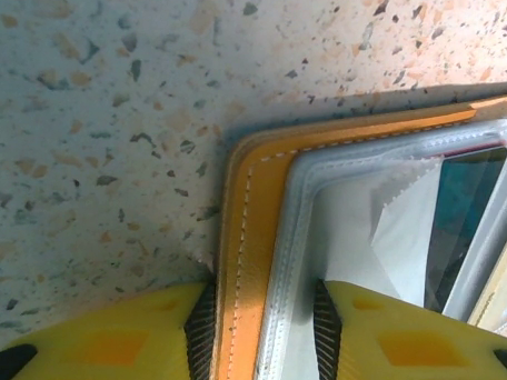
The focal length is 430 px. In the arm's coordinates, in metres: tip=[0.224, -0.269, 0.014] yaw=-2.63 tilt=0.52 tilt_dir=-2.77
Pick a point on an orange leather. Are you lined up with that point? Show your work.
Orange leather: pixel (247, 210)
Going straight down, the gripper lands at: (263, 301)
Gap right in the image ≈ -0.004 m
Gap up in the image ≈ 0.028 m
Image right, in the arm's axes = (cos(yaw), sin(yaw)) = (cos(-2.63), sin(-2.63)) = (-0.872, -0.490)
Image up, in the arm's axes = (-sin(yaw), cos(yaw)) = (0.490, -0.872)
Move = gap right × image right + gap up × image up = -0.004 × (-0.872, -0.490) + 0.028 × (0.490, -0.872) = (0.017, -0.022) m
Goal = tip + move = (0.224, -0.269) + (0.017, -0.022) = (0.241, -0.291) m
Length of the move = √(0.017² + (-0.022)²) = 0.028 m
Lined up (within 0.02 m)? 0.028 ≥ 0.02, so no
